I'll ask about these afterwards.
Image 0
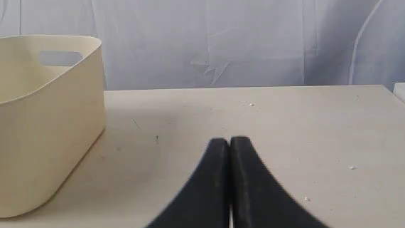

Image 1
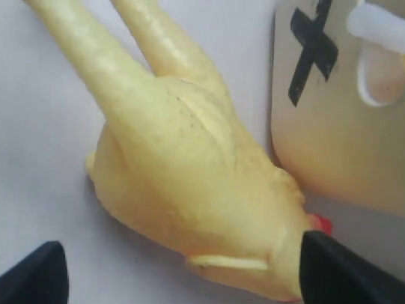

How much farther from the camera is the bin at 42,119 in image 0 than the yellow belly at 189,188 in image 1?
9.2 inches
